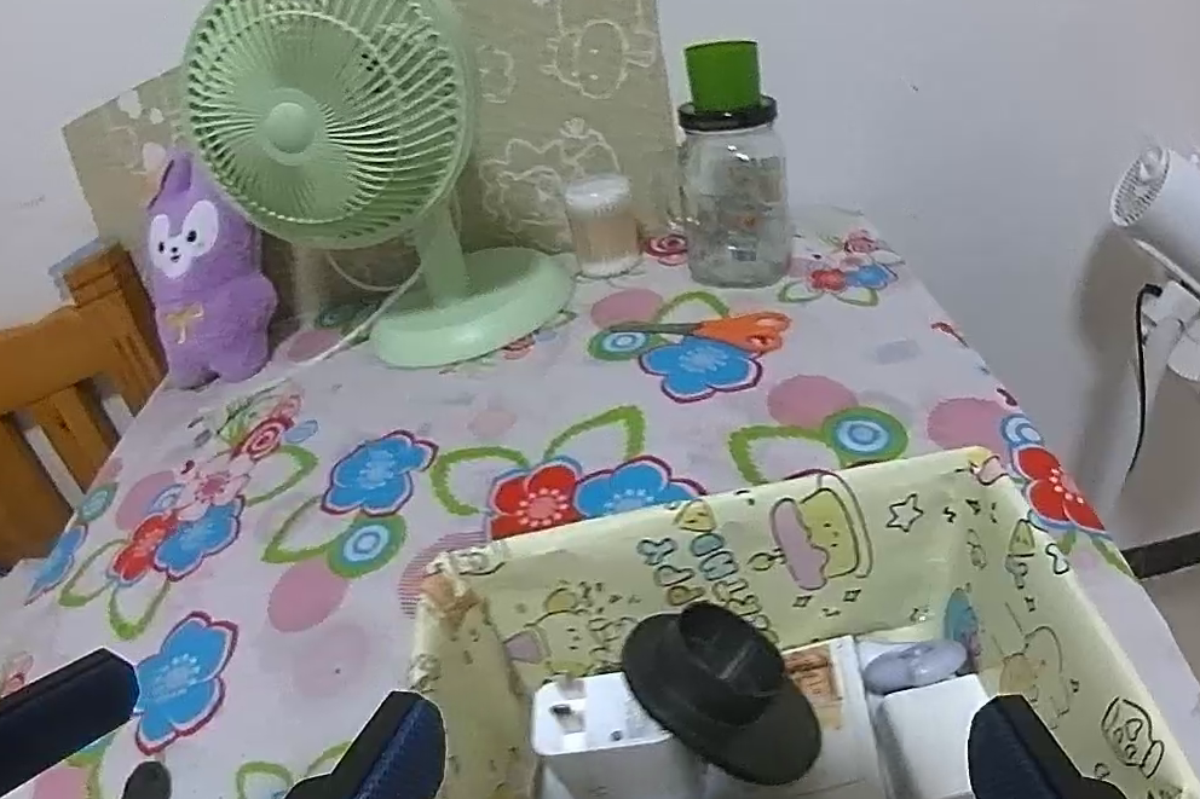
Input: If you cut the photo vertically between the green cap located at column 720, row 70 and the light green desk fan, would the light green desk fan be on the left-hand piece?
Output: yes
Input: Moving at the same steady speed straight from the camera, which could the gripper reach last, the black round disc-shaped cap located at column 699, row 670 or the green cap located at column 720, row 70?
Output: the green cap
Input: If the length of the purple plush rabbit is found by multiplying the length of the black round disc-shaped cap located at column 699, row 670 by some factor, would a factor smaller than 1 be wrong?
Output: yes
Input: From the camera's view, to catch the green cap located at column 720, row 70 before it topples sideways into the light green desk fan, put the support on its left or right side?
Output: left
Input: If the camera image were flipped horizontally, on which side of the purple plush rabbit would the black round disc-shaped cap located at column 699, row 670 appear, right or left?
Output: left
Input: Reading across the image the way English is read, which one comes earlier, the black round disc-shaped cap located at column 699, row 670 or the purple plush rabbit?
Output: the purple plush rabbit
